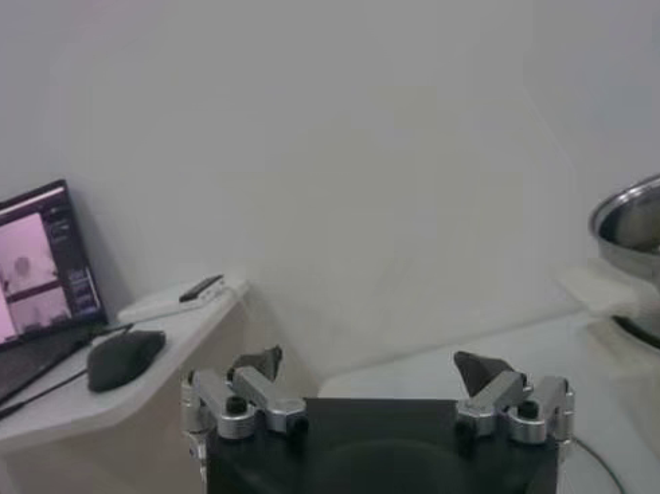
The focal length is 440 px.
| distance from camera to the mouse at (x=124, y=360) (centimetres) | 47.1 |
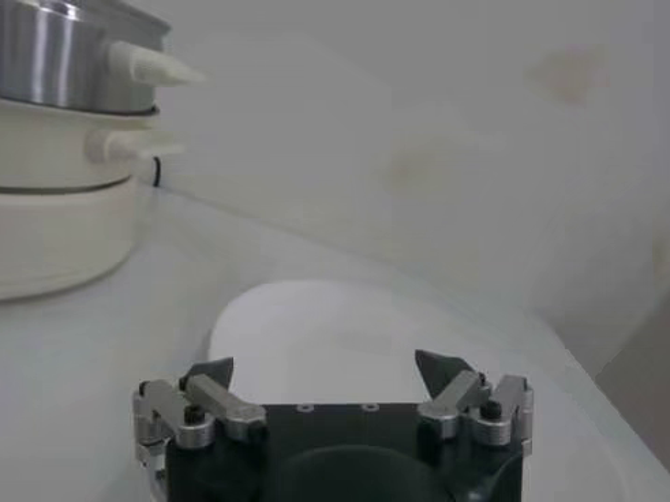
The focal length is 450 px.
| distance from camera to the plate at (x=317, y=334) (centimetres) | 41.1 |
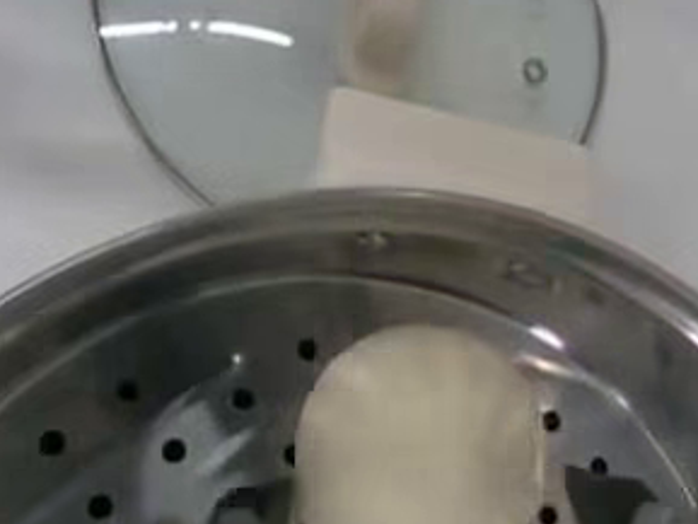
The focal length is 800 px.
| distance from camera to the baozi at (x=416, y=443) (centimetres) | 22.4 |
